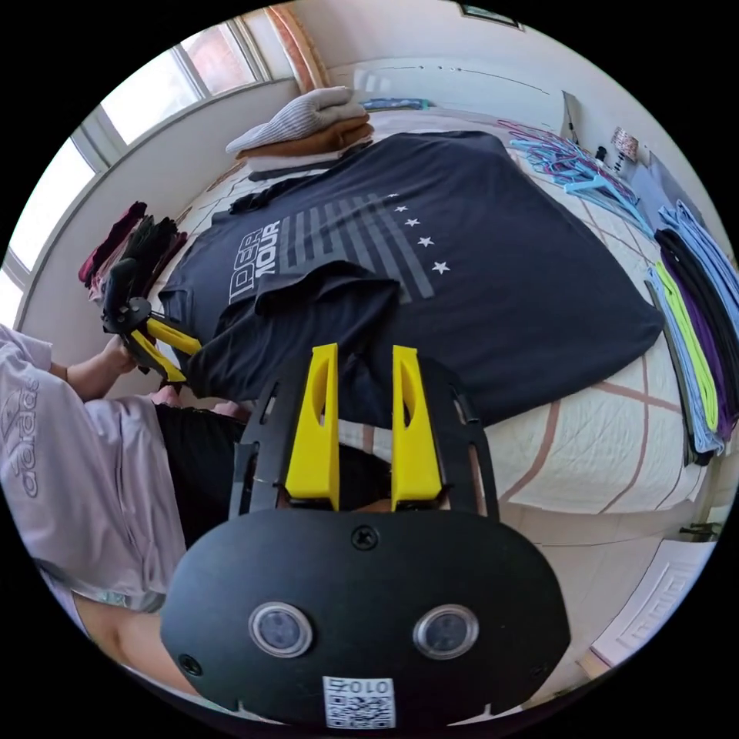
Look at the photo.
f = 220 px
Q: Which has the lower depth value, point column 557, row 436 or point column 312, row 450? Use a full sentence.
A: Between point column 557, row 436 and point column 312, row 450, the one more in the foreground is point column 312, row 450.
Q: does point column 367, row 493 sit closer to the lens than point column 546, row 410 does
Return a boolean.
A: false
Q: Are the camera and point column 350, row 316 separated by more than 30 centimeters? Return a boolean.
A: false
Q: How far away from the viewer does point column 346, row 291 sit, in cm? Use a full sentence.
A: In camera coordinates, point column 346, row 291 has a depth of 23.0 centimeters.
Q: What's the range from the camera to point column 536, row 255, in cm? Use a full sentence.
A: Looking through the camera, point column 536, row 255 is about 21.5 centimeters away.
